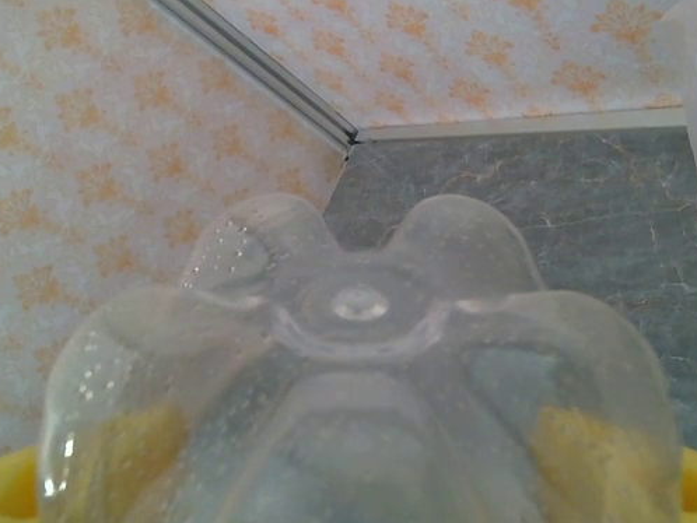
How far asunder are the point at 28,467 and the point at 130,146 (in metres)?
0.702

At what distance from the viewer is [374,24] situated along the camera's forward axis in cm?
60.1

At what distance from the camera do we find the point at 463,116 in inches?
27.66

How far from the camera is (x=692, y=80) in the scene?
0.182m

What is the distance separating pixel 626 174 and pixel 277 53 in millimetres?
495

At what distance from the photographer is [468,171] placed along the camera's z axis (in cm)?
64.3

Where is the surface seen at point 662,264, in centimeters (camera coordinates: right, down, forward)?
(25.7, 0.3, 43.9)

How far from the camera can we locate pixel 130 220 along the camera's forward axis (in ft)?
2.372

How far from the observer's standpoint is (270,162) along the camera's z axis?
838 millimetres

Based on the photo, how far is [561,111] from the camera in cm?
59.5

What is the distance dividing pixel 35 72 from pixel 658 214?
67.9 cm

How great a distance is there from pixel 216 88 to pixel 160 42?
0.309ft

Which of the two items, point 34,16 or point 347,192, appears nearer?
point 34,16

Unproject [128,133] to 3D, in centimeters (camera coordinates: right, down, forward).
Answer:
(-28.5, -16.6, 70.5)

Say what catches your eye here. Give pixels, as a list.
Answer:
- bottle (358, 361)

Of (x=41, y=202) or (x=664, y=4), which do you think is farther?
(x=41, y=202)

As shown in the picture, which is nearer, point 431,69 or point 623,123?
point 623,123

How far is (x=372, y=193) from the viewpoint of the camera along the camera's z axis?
2.476 feet
